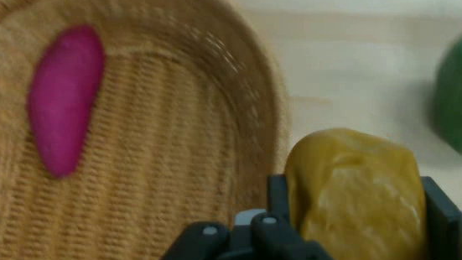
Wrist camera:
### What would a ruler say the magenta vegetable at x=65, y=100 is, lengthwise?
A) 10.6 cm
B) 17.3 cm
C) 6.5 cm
A

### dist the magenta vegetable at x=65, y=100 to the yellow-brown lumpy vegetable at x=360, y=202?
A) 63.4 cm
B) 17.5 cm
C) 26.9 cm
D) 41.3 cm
C

